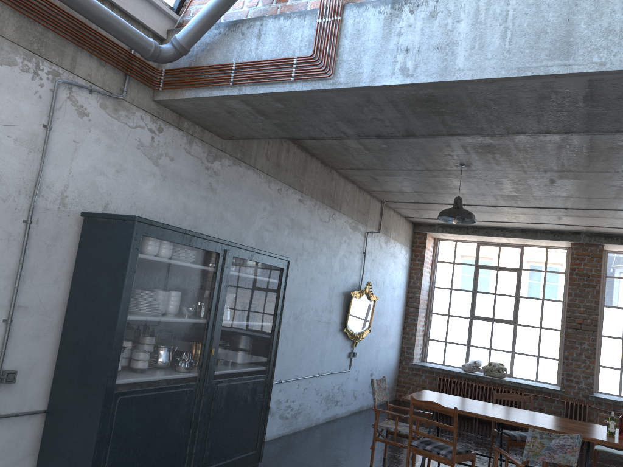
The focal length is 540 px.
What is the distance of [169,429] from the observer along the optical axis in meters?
4.42

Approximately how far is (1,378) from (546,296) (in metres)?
10.5

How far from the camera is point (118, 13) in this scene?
14.5 feet

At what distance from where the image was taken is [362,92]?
399 cm

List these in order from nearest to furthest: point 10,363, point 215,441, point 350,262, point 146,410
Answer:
point 10,363
point 146,410
point 215,441
point 350,262

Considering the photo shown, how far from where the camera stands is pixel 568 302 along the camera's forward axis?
10552 millimetres

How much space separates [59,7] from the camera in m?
3.88

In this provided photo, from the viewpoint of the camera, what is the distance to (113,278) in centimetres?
392

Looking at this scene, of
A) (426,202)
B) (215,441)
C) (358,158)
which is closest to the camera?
(215,441)

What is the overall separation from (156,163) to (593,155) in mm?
4738

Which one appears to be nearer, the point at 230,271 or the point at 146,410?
the point at 146,410

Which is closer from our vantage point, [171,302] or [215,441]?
[171,302]

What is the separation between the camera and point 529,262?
11.7 metres

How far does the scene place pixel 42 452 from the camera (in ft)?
12.9

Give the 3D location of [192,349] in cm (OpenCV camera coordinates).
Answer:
(-102, 100, 464)

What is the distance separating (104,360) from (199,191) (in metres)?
2.13

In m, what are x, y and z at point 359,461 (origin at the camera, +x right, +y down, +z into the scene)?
(0.59, 2.80, 6.63)

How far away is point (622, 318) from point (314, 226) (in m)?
7.10

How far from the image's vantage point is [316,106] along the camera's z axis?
4407mm

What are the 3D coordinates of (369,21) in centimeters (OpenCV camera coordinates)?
(43, -155, 395)

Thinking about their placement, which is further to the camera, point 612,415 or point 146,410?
point 612,415

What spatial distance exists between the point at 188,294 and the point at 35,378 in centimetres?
127

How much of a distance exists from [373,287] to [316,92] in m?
6.45
